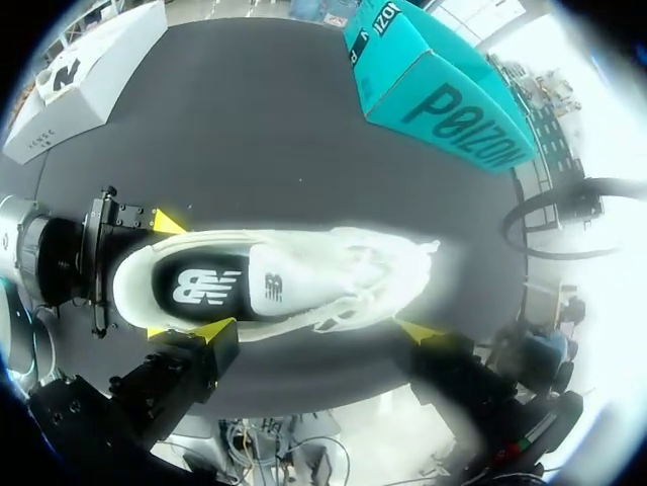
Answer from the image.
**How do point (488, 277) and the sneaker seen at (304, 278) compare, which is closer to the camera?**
The sneaker seen at (304, 278), it seems.

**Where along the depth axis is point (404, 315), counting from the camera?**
267 mm.

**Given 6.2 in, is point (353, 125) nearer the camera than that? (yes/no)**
No

